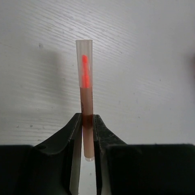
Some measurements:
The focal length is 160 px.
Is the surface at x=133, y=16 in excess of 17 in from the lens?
Nope
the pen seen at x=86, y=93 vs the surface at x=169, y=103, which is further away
Out of the pen seen at x=86, y=93 and the surface at x=169, y=103, the one further from the camera is the surface at x=169, y=103.
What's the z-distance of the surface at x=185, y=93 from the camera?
By my estimate, the surface at x=185, y=93 is 10.7 in from the camera.
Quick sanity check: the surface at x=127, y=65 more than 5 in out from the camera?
Yep
